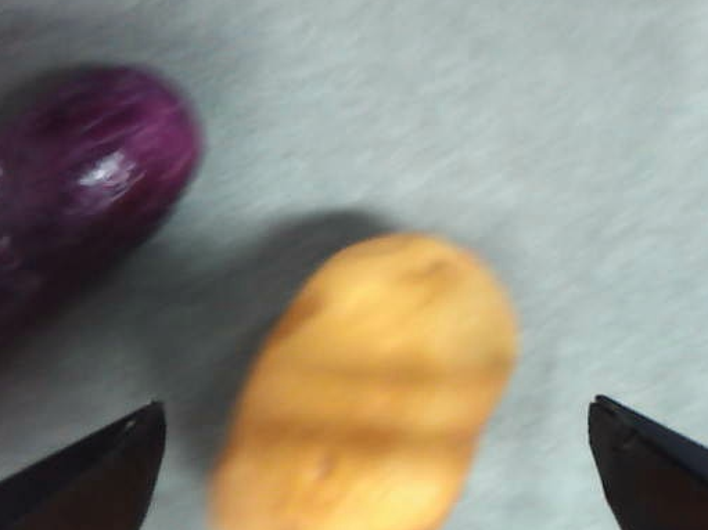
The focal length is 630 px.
Of the tan-orange potato near x=366, y=411 and the surface at x=460, y=53, the one sitting further away is the surface at x=460, y=53.
Seen from the camera, the surface at x=477, y=133 lies at a depth of 7.2 inches.
The dark purple eggplant near x=43, y=209 lies at roughly 5.9 inches from the camera.
The depth of the surface at x=378, y=366 is 5.2 inches.
For the surface at x=56, y=143 versus the surface at x=568, y=238, the deeper object is the surface at x=568, y=238.
The distance from the camera to the surface at x=599, y=227 is 7.2 inches.
The distance from the camera to the surface at x=35, y=186 is 5.9 inches.
